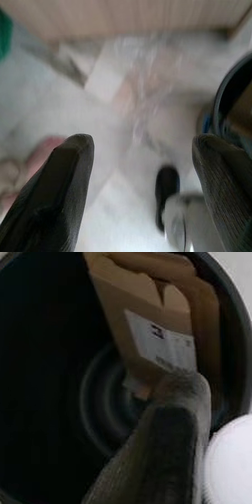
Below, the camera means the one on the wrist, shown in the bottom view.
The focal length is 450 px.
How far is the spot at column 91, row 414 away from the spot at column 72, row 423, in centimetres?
~4.8 centimetres
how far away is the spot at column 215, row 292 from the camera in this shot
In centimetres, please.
~44.0 centimetres
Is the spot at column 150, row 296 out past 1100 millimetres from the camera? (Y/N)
N
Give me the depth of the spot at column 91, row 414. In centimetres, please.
~69.5 centimetres
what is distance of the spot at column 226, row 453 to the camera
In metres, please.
~0.076 metres
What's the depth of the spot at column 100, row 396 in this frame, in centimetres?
~70.1 centimetres
